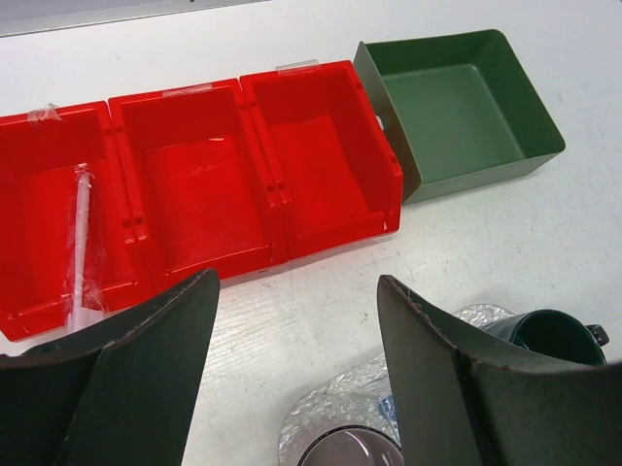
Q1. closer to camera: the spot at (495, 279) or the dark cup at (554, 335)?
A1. The dark cup at (554, 335).

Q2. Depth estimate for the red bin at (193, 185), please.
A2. 15.9 in.

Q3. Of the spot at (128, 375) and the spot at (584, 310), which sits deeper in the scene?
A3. The spot at (584, 310).

